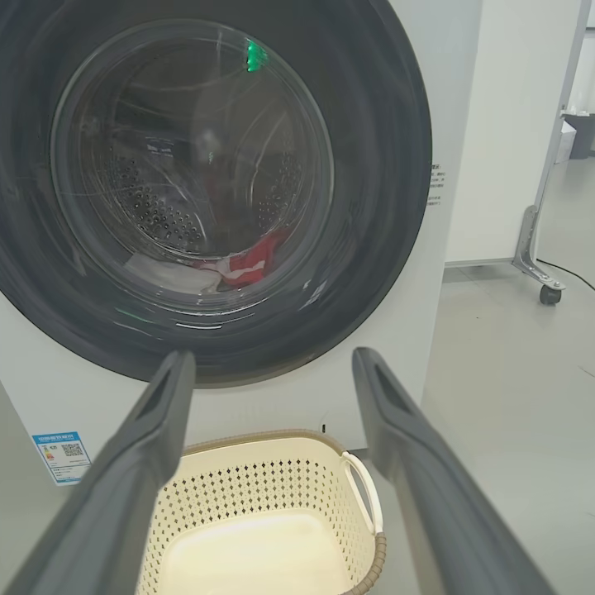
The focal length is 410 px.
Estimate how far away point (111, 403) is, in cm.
53.9
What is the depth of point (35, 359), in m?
0.493
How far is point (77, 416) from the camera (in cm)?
54.6
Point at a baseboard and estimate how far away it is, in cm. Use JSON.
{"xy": [594, 154], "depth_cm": 264.6}
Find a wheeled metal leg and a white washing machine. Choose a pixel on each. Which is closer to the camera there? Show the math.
Wheeled metal leg: at (525, 263), depth ≈ 114.4 cm
White washing machine: at (106, 230), depth ≈ 46.3 cm
Comparison: 46.3 < 114.4
Answer: white washing machine
